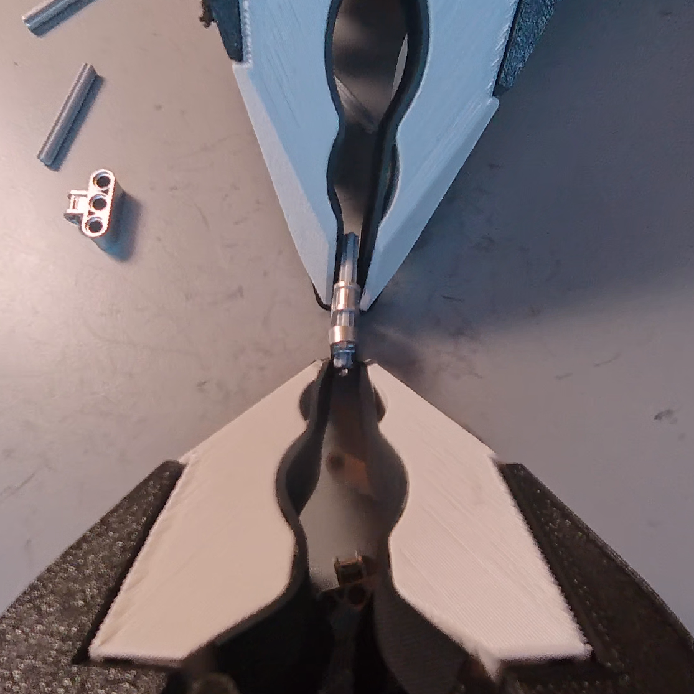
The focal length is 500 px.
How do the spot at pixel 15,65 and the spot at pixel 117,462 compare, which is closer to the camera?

the spot at pixel 117,462

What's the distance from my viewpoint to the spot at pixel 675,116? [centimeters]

19.2 cm

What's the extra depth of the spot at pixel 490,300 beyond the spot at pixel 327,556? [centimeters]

2.9 cm

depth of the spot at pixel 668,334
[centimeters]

16.3 cm

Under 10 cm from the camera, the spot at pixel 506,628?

yes

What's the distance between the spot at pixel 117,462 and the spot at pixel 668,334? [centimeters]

17.7 cm

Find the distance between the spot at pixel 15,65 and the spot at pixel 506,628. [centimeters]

23.4 cm

